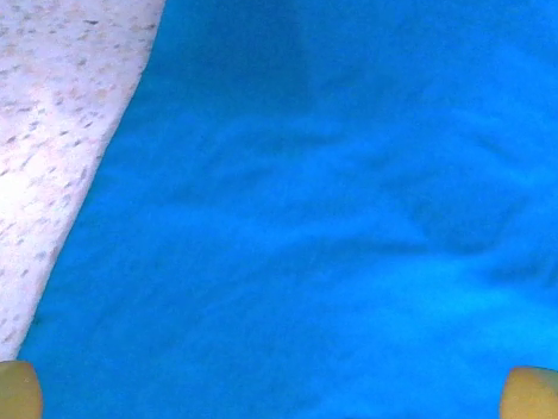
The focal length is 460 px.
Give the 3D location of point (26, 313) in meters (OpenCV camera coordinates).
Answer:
(-0.105, 0.043, 0.187)

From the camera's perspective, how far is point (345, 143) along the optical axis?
0.656 feet

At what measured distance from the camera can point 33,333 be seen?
186mm

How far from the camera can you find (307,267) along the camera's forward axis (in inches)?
7.82

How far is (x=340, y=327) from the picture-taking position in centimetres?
20.0

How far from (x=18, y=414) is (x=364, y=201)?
15.1 centimetres

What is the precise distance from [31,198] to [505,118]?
0.676ft

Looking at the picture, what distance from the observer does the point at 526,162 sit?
208 millimetres

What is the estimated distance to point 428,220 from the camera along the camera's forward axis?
20.4cm

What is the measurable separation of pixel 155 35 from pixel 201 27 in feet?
0.07

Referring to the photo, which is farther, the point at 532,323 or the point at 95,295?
the point at 532,323

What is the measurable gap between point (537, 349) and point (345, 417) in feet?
0.30

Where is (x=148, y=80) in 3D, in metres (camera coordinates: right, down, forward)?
(-0.055, -0.054, 0.192)

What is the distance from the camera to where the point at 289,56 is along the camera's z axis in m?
0.20

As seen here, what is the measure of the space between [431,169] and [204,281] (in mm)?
109

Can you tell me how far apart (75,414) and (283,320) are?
9.6cm

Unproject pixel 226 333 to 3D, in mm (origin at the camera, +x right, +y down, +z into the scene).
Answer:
(-22, 53, 195)

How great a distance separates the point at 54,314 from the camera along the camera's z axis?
0.613ft

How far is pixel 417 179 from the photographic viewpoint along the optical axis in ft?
0.67
